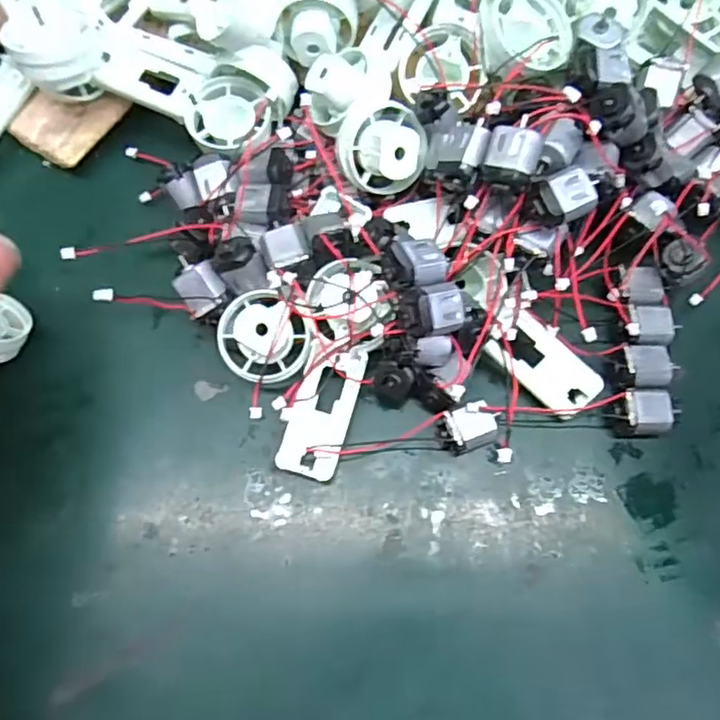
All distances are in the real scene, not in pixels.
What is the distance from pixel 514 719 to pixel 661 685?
0.060 m

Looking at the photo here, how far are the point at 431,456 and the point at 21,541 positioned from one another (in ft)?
0.590

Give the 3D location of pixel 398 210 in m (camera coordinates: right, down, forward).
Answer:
(0.017, -0.068, 0.285)

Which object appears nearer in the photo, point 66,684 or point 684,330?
point 66,684

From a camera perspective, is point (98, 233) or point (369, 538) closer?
point (369, 538)

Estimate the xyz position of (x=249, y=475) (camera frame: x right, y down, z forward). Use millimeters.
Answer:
(-49, 51, 274)

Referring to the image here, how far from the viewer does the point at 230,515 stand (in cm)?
26.9

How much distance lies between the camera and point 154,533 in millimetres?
267

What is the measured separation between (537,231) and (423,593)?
15.6cm

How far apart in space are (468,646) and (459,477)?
6.7 cm

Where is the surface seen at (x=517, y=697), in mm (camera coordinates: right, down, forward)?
(62, 133, 245)

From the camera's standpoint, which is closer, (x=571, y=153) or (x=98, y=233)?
(x=571, y=153)

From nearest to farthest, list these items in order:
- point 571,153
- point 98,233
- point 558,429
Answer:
point 571,153
point 558,429
point 98,233

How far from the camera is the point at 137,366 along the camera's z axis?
0.294 meters

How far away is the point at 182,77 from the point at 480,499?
243 millimetres

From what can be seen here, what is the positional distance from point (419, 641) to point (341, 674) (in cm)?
3.3

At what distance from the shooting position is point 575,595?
0.256 meters

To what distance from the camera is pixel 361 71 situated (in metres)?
0.286

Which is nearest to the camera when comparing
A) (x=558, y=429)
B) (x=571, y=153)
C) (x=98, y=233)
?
(x=571, y=153)

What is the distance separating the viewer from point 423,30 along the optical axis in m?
0.285

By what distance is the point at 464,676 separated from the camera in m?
0.248

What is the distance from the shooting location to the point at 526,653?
0.250 m

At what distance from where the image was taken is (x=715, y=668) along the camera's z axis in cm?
24.5
